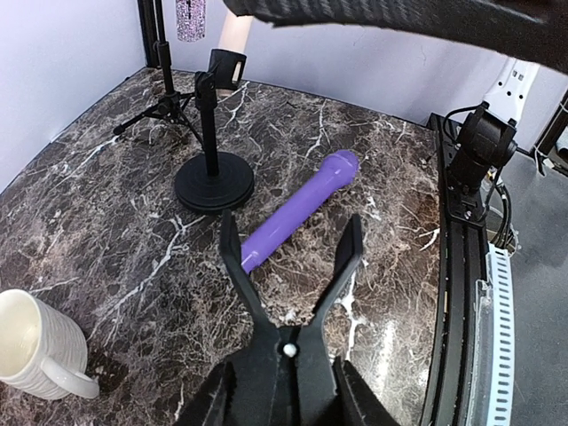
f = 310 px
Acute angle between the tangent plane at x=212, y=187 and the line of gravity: 86°
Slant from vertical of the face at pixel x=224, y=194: 85°
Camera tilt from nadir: 39°
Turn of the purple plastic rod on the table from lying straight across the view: 47°
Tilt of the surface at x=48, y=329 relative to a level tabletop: 85°
